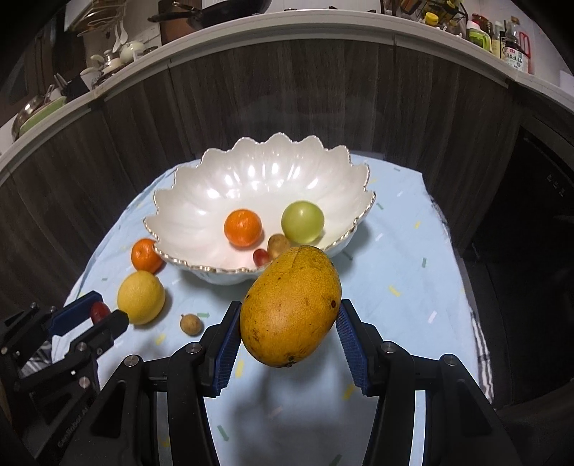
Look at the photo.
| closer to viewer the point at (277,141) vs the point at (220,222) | The point at (220,222) |
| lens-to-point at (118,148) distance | 61.9 centimetres |
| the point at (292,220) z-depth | 23.5 centimetres |
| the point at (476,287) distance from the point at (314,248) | 79.7 centimetres |
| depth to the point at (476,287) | 57.0 centimetres |
